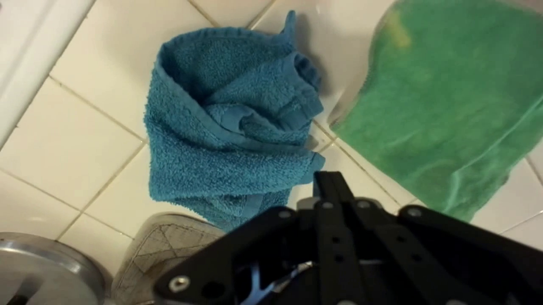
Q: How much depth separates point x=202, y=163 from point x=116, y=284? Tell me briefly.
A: That's about 5.8 inches.
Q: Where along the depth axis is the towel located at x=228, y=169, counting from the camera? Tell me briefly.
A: Depth: 8.4 inches.
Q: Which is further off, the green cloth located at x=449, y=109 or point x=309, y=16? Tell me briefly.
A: The green cloth located at x=449, y=109 is deeper.
